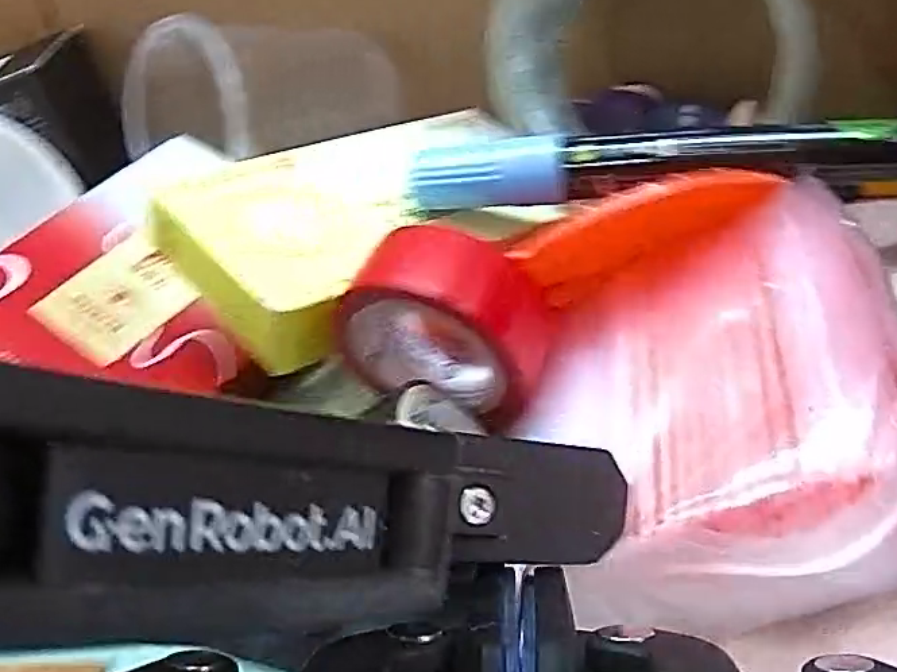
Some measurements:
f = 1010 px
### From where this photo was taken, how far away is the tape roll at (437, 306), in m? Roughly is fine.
I'd estimate 0.20 m.

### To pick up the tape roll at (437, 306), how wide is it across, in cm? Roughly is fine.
4 cm or so.

